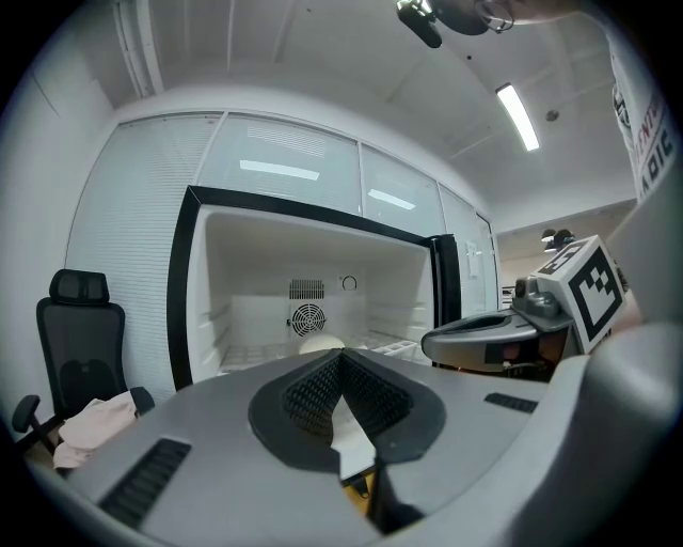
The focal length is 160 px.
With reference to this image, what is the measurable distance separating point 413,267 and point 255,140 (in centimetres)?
121.8

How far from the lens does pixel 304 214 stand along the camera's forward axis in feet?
0.578

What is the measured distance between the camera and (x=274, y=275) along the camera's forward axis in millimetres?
340

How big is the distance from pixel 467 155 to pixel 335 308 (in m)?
3.208

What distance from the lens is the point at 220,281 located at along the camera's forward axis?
199mm

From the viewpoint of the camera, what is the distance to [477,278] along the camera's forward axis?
1.798 metres

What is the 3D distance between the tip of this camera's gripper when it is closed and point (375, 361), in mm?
28

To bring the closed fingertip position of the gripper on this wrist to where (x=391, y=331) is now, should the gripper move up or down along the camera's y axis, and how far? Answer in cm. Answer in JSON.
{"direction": "down", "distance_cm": 9.0}

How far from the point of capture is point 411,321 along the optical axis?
31.2cm

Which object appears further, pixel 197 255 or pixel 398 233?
pixel 398 233

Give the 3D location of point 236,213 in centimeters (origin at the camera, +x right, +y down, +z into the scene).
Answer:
(-10.5, -5.9, 14.1)

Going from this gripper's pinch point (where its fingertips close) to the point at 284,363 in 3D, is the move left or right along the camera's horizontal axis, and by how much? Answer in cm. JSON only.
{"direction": "left", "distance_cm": 4.0}

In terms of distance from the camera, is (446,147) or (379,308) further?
(446,147)

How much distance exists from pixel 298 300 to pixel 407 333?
25.1 cm

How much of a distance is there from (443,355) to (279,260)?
1.025 ft

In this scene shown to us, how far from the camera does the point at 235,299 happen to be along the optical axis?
0.963 feet

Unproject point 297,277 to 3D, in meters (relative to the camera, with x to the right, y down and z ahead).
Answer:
(-0.101, 0.014, 0.364)

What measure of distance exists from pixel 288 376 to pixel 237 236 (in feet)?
0.584

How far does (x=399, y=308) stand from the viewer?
34.3cm

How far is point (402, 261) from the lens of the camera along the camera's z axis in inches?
13.26

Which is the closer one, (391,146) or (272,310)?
(272,310)

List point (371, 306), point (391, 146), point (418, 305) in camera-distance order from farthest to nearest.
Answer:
point (391, 146), point (371, 306), point (418, 305)

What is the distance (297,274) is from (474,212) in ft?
9.364

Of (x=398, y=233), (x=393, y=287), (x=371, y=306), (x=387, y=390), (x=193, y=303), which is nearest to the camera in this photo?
(x=387, y=390)

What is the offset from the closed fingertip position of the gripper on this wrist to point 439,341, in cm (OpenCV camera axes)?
(7.8, 0.8, 1.1)

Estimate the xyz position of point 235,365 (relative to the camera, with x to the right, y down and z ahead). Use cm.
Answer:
(-15.0, 13.5, 18.6)

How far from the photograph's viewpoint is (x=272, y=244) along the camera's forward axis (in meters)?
0.225
